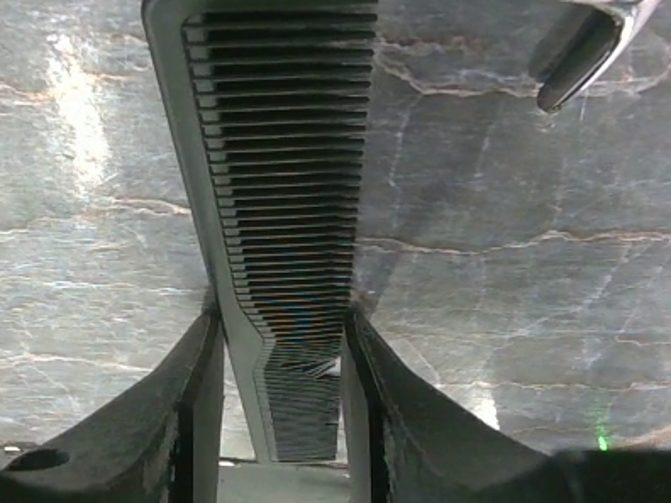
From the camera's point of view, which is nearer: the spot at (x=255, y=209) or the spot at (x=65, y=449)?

spot at (x=65, y=449)

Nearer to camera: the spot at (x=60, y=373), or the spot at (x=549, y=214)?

spot at (x=549, y=214)

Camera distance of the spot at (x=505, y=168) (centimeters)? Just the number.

10.7

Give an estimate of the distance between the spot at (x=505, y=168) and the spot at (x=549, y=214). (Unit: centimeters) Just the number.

1.6

